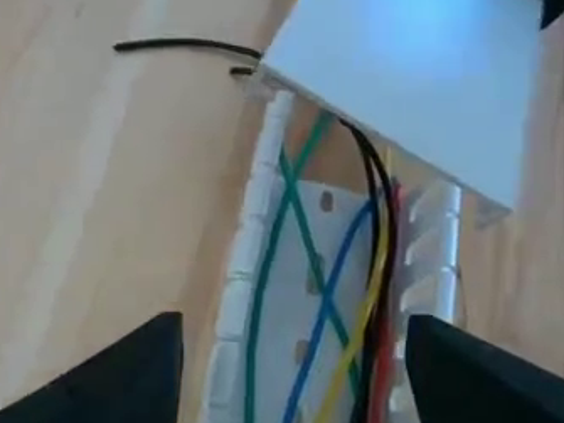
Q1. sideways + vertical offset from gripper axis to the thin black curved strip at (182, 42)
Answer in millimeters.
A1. Move 37mm left and 57mm up.

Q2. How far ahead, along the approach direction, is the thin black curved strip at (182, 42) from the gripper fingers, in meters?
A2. Close to 0.132m.

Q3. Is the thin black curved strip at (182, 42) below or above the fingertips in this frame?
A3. In the frame, the thin black curved strip at (182, 42) is above the fingertips.

